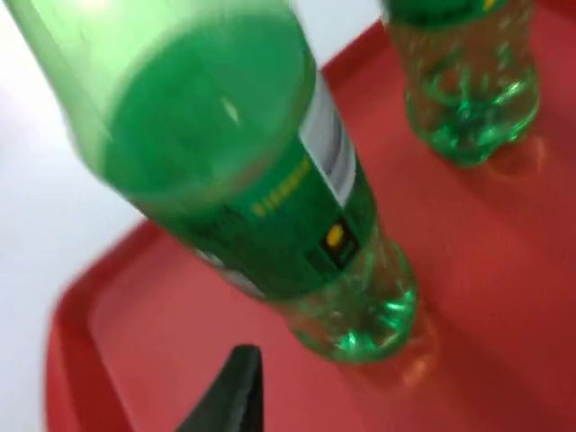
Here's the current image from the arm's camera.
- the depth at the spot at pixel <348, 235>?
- 17.4 centimetres
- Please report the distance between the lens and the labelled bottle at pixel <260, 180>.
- 13.6 centimetres
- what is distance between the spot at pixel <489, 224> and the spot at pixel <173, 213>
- 18.5 centimetres
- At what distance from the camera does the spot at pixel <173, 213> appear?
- 13.7 centimetres
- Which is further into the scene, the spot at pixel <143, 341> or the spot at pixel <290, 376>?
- the spot at pixel <143, 341>
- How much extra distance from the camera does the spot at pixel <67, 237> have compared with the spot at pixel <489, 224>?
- 11.7 centimetres
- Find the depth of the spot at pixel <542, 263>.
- 25.3 centimetres
